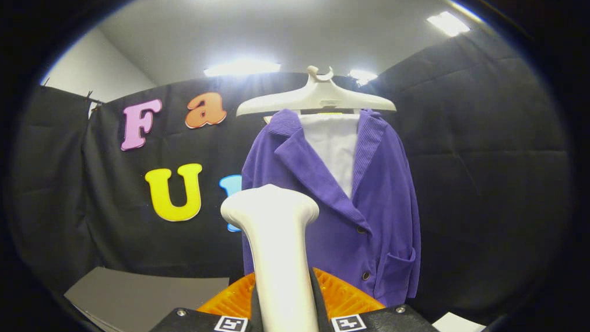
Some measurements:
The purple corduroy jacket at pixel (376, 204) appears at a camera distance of 14 inches.
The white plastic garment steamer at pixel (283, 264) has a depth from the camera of 4 inches.
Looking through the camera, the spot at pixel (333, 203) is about 13 inches away.
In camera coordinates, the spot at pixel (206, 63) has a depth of 91 inches.
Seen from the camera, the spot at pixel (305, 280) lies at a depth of 4 inches.
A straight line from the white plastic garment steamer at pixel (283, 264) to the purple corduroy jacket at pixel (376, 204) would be 12 inches long.
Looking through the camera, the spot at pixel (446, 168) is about 24 inches away.
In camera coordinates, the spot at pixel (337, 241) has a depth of 13 inches.
